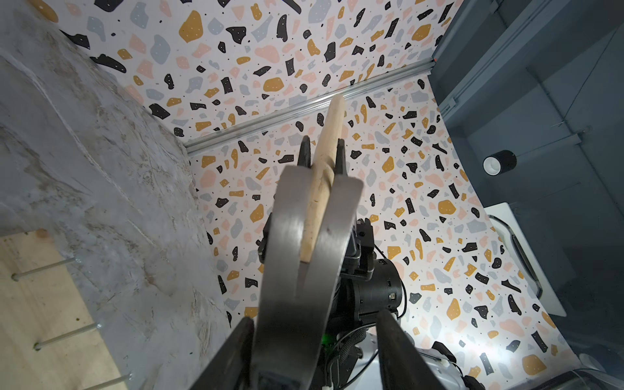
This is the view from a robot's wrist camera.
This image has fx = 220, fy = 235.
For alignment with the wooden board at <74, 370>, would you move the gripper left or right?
Left.
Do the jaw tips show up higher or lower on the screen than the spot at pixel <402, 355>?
Higher.
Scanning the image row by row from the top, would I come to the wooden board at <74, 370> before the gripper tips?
No.
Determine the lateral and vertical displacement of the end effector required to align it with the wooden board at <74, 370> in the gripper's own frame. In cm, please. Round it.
Left: 20 cm / down: 11 cm.
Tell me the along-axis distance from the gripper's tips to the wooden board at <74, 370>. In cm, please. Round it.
About 4 cm.
